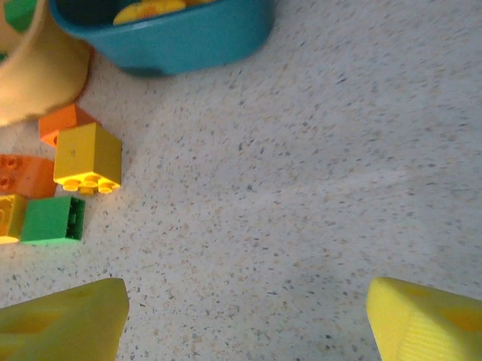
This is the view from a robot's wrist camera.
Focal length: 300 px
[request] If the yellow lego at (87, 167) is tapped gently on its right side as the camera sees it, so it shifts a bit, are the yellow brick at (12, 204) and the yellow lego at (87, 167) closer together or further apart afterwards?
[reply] closer together
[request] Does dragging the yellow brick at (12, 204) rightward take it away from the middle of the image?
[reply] no
